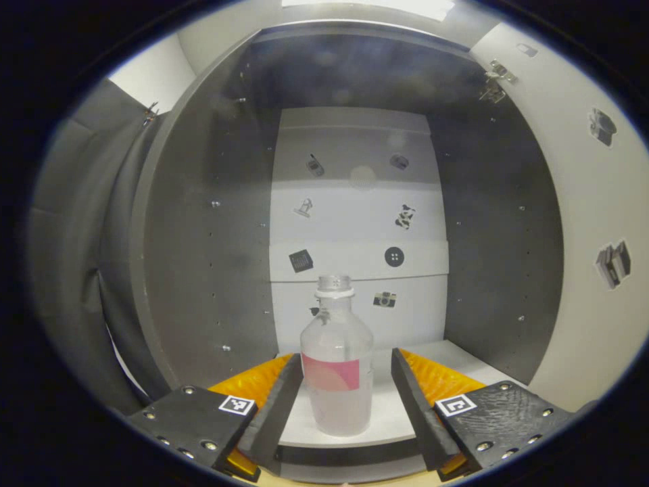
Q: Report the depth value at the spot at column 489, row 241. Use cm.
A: 27 cm
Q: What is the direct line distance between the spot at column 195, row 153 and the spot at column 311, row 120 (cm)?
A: 40 cm
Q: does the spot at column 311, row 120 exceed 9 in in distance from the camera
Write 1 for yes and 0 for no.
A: 1
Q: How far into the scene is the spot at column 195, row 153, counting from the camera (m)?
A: 0.15 m
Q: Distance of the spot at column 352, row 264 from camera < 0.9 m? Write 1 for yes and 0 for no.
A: 1
